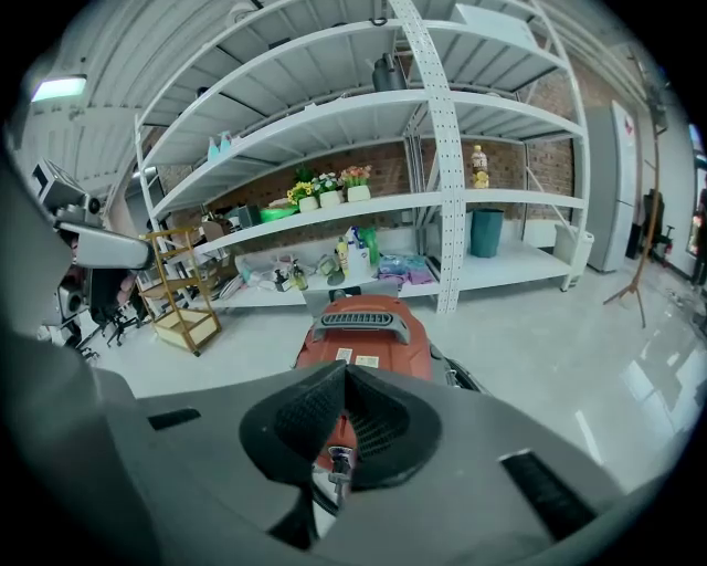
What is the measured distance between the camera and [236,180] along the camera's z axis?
3.619 feet

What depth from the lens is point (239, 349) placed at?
0.88 metres

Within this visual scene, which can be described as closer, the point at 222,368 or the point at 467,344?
the point at 467,344

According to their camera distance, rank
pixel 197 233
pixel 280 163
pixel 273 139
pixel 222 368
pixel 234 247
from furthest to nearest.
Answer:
pixel 234 247 → pixel 197 233 → pixel 280 163 → pixel 222 368 → pixel 273 139

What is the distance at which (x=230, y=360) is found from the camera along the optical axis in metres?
0.81

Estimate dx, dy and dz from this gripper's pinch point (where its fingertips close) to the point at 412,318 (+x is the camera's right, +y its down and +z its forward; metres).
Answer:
(0.117, 0.010, 0.170)

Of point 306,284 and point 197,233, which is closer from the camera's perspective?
point 306,284

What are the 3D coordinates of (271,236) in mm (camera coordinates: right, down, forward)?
(-738, -442, 1481)

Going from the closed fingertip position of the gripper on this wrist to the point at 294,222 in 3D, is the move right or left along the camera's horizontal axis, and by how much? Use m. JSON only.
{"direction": "left", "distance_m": 0.242}

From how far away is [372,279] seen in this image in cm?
93.7

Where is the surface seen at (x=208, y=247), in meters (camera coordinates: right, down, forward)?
(-0.868, -0.219, 0.845)

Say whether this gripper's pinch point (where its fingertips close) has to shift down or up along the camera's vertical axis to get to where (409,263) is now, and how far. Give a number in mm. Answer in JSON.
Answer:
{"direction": "up", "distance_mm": 153}

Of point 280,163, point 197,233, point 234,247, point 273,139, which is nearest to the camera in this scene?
point 273,139

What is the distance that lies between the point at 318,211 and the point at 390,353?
0.64 meters

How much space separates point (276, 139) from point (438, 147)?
74.7cm

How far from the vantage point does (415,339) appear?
0.24m

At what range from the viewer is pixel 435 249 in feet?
4.00

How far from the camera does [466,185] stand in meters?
1.04

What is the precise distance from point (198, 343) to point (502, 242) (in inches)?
94.88

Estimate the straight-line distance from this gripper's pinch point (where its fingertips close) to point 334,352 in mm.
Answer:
145

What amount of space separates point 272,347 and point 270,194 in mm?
1239

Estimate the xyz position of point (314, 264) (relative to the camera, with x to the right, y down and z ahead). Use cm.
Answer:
(-26.6, -13.6, 126.8)

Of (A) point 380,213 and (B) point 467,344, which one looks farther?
(A) point 380,213

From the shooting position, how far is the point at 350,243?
2.867 ft

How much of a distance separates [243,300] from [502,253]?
1808mm

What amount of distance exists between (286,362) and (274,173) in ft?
4.66

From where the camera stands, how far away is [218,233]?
793mm
